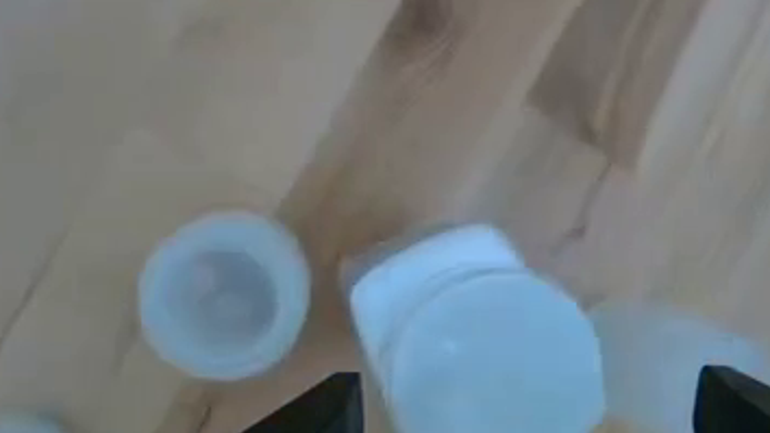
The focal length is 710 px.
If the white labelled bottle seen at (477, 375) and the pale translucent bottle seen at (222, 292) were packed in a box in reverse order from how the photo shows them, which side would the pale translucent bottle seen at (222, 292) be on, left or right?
right

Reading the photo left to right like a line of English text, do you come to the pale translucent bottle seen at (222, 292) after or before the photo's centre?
before

